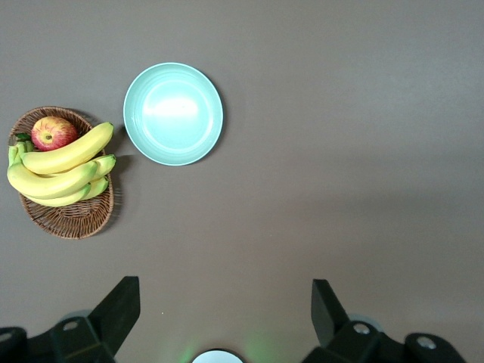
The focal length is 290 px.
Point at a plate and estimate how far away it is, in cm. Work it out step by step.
Location: (172, 110)
Edges: (173, 63), (173, 165)
Size in pixels = 165 - 63 = 102 px
Physical size ~ 19.7 cm
Depth = focal length * physical size / size in pixels = 290 * 19.7 / 102 = 56.0 cm
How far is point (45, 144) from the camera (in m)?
0.547
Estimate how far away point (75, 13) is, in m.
0.566
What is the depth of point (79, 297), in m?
0.704
